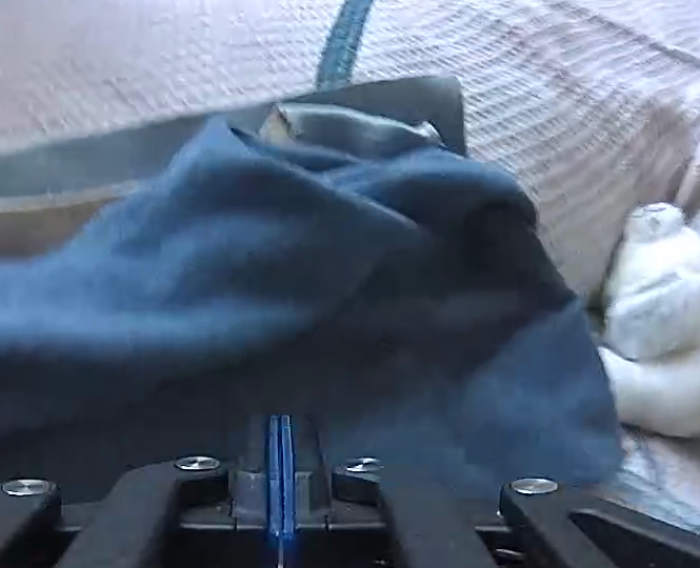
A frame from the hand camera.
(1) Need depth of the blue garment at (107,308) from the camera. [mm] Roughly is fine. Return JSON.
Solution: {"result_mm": 181}
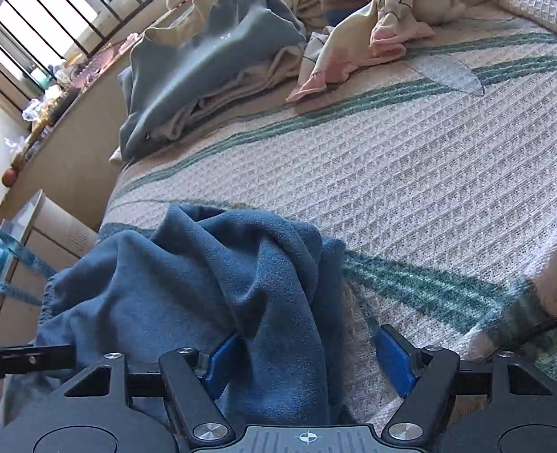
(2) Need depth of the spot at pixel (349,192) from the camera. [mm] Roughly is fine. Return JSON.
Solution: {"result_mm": 199}
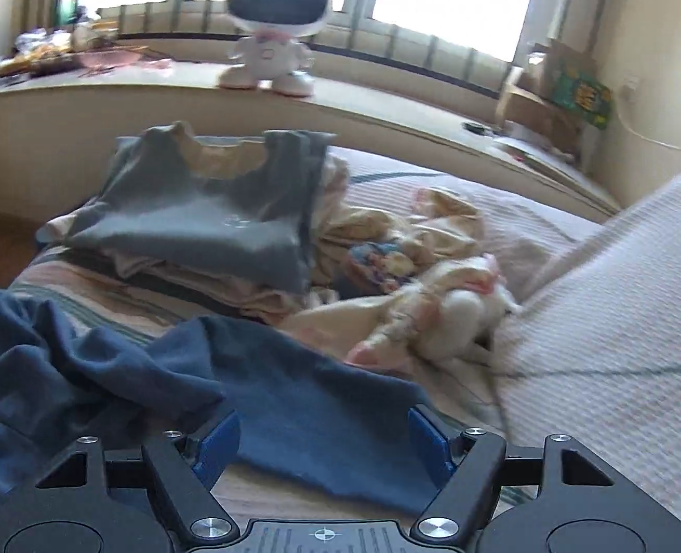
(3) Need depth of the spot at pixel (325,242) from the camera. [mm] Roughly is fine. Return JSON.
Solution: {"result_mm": 428}
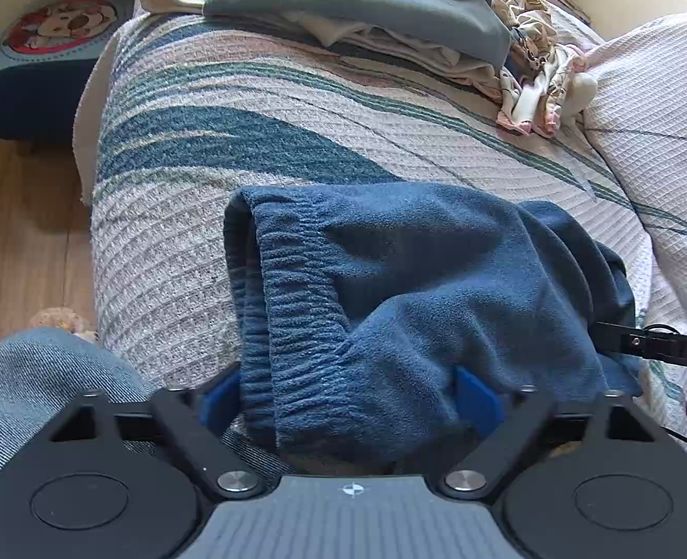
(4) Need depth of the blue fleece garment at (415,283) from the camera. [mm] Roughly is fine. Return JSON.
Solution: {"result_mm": 155}
